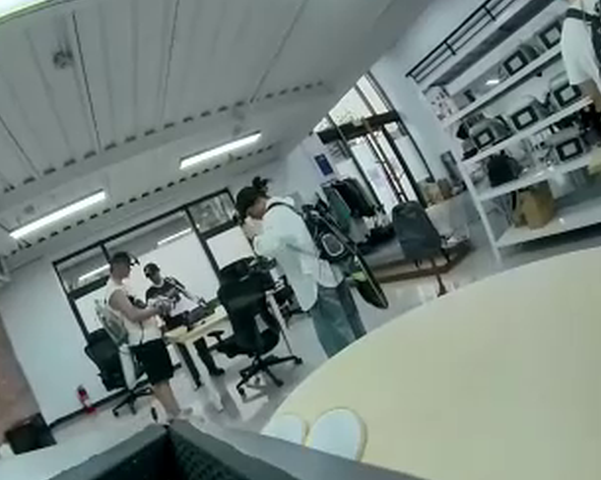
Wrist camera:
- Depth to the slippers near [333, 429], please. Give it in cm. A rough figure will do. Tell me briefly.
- Seen from the camera, the slippers near [333, 429] lies at a depth of 52cm.
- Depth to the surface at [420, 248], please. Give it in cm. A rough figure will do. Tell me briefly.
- Seen from the camera, the surface at [420, 248] lies at a depth of 255cm.
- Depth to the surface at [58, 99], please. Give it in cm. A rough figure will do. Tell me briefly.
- Seen from the camera, the surface at [58, 99] lies at a depth of 173cm.
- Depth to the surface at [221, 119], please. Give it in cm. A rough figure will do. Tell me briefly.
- Seen from the camera, the surface at [221, 119] lies at a depth of 363cm.
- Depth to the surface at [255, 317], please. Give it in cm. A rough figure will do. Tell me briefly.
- Seen from the camera, the surface at [255, 317] lies at a depth of 261cm.
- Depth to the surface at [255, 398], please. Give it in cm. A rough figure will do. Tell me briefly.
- Seen from the camera, the surface at [255, 398] lies at a depth of 247cm.
